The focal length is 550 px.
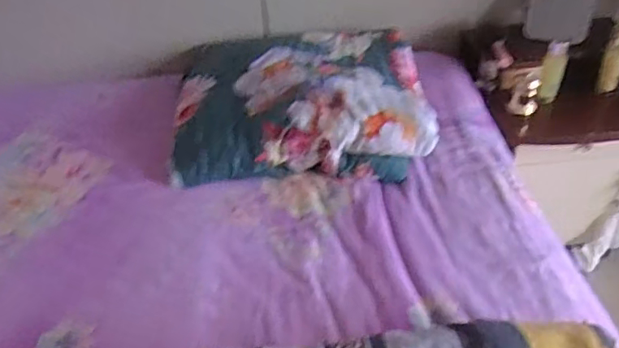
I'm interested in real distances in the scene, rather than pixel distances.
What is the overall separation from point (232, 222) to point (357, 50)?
0.514 m

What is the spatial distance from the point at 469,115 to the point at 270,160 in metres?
0.458

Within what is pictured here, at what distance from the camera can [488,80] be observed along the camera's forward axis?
137.3 cm

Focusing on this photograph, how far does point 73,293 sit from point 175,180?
1.014 feet

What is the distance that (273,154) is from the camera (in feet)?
3.627

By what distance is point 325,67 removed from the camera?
1.201 m

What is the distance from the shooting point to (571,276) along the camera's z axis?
912 millimetres

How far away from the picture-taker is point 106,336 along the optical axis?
33.05 inches

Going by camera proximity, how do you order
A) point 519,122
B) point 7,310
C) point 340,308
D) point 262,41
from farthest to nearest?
1. point 262,41
2. point 519,122
3. point 7,310
4. point 340,308

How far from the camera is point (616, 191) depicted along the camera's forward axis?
1.373 m

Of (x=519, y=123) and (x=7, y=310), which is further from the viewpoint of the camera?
(x=519, y=123)

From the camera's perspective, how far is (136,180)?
115.3 centimetres

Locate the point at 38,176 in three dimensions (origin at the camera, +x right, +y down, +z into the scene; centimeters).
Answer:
(-58.4, 0.4, 118.1)

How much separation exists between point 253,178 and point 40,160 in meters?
0.498

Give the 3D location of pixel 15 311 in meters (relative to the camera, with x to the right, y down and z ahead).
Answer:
(-0.506, 0.235, 0.941)

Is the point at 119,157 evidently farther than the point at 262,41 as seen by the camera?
No

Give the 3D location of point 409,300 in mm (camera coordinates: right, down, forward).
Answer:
(156, 197, 854)

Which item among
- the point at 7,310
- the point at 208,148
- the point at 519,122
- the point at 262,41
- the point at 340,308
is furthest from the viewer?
the point at 262,41

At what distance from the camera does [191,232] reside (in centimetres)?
102.2

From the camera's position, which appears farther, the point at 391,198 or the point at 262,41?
the point at 262,41

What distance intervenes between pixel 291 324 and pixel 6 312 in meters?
0.498

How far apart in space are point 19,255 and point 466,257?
0.808 metres

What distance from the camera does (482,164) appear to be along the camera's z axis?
1084 mm
